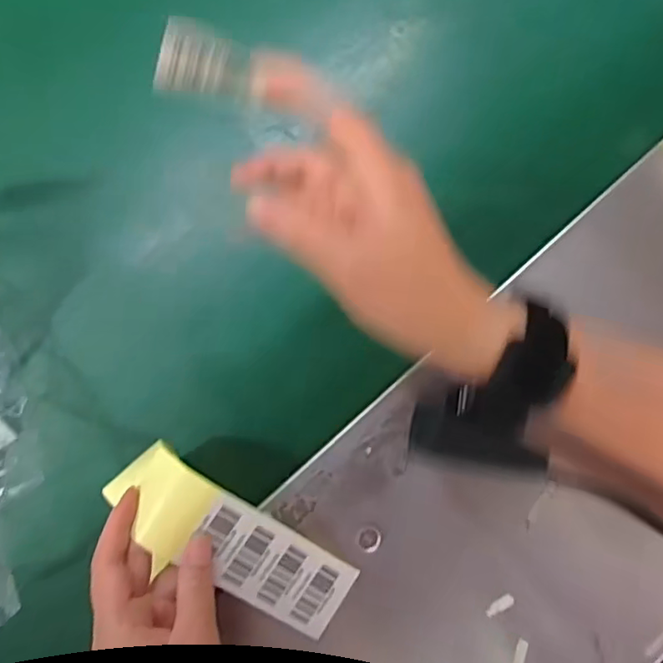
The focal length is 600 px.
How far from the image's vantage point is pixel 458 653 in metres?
0.485

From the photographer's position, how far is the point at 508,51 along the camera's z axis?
0.523 meters

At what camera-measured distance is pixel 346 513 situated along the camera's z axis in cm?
39.5

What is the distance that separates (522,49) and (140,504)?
0.477m

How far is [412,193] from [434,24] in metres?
0.358

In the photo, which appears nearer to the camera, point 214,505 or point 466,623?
point 214,505

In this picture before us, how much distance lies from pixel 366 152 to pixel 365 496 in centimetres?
23.0

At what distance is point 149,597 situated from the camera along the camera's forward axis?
35.3 cm

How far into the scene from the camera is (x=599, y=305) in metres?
0.766

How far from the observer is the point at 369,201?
0.900 feet

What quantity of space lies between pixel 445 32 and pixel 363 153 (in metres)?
0.358

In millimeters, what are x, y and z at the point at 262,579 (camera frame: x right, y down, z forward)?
(-43, 154, 370)

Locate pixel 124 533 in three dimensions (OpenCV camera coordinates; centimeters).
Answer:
(-12.1, 11.9, 35.0)

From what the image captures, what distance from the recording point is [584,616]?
1.488ft

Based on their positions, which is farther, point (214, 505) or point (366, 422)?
point (366, 422)

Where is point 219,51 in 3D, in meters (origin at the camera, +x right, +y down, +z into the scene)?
(-0.051, -0.128, 0.273)

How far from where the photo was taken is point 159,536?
1.166 feet

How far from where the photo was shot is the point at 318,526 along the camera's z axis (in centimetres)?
39.4

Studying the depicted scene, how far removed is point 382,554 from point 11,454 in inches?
11.87

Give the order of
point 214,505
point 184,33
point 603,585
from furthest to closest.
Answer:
point 603,585 > point 214,505 > point 184,33

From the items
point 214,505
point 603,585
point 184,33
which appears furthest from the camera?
point 603,585

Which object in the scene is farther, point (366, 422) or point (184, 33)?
point (366, 422)

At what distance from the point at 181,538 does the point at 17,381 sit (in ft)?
0.585
